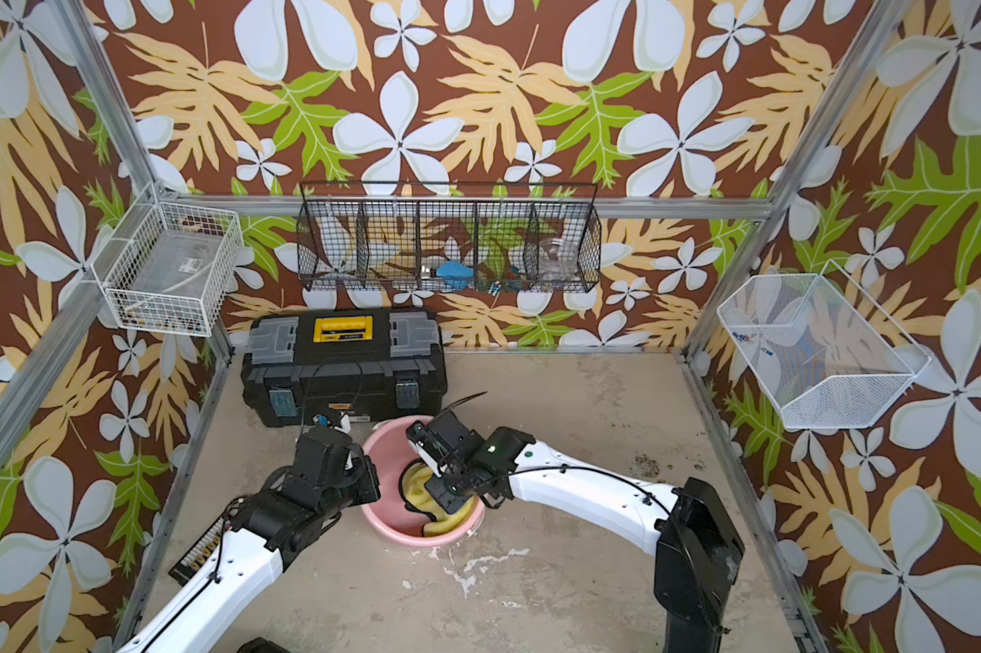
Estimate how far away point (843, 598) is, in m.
0.803
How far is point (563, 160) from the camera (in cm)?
89.5
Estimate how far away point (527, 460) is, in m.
0.588
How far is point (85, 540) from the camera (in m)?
0.758
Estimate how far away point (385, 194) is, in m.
0.947
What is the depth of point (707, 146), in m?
0.881
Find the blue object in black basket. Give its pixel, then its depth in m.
(457, 274), 0.963 m
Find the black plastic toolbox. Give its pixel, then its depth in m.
(331, 364), 0.966 m
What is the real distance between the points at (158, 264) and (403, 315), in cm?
47.0
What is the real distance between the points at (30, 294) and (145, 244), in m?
0.260
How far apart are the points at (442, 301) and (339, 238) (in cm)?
28.6
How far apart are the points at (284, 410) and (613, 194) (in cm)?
77.8
